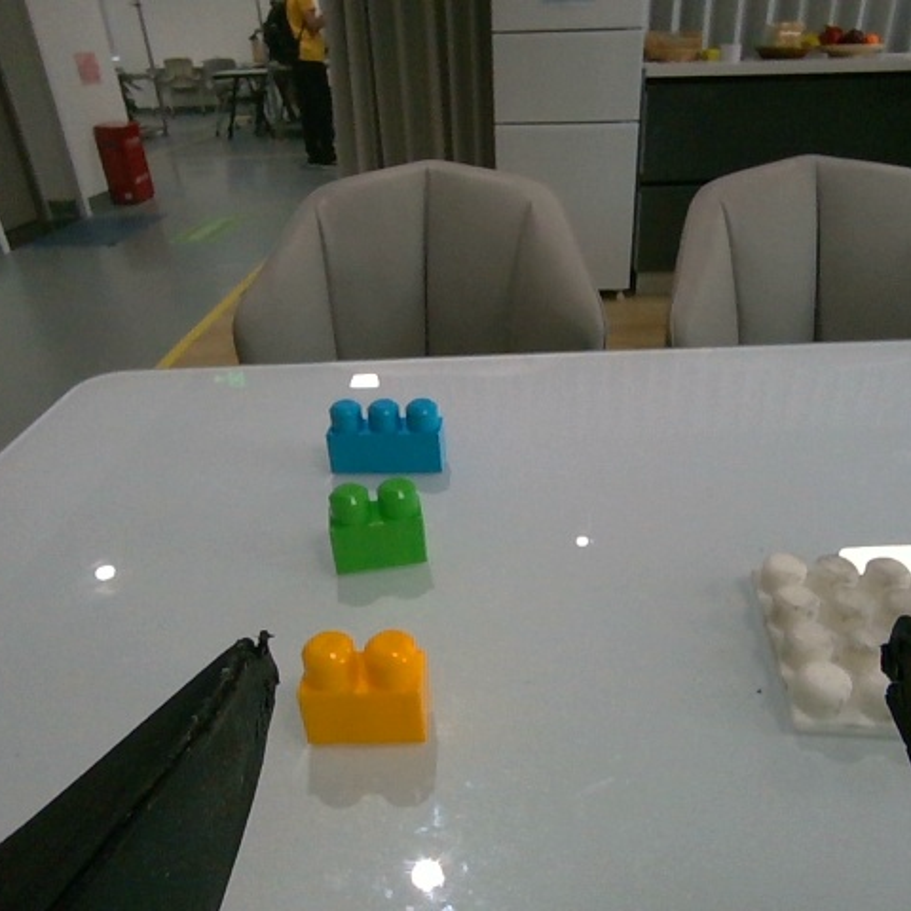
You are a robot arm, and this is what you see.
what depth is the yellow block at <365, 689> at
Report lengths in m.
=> Approx. 0.376 m
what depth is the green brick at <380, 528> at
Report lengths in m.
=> Approx. 0.511 m
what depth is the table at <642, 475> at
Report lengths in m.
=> Approx. 0.633 m
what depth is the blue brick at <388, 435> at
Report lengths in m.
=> Approx. 0.617 m
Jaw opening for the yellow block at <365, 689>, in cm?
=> Approx. 6.5 cm
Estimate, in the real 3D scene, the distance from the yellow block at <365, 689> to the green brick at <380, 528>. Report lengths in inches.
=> Approx. 6.0 in
